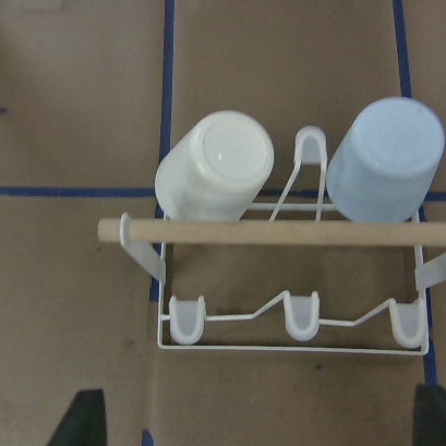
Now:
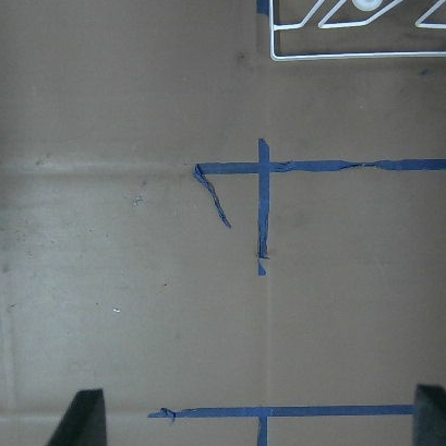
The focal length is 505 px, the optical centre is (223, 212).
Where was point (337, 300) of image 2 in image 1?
out of view
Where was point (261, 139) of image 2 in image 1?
[145, 431]
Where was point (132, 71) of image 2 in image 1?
[22, 351]
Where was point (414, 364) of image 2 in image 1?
out of view
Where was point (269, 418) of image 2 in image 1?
out of view
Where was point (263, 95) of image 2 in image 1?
[150, 383]
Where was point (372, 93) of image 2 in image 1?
[264, 386]
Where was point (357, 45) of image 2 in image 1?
[247, 335]
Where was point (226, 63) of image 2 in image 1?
[115, 348]
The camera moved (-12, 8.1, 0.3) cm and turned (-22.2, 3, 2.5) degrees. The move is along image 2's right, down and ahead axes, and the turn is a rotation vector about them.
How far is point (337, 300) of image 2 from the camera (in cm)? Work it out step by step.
Match in image 1: out of view, so can't triangulate
Depth by eye ≈ 48.4 cm
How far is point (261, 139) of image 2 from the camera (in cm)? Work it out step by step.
Match in image 1: (145, 431)
Lens distortion: small
Corrected for the turn = (145, 431) rotated by (22.2, -3, -2.5) degrees = (130, 227)
Disparity in x = 130 - 261 = -131 px
Pixels from centre = 130 - 223 = -93 px
Depth = (focal length * move right - pixels from centre * move ahead) / disparity = (505 * (-12) - (-93) * 0.3) / (-131) = (-6060 - (-27.9)) / (-131) = -6032.1 / (-131) = 46.0 cm
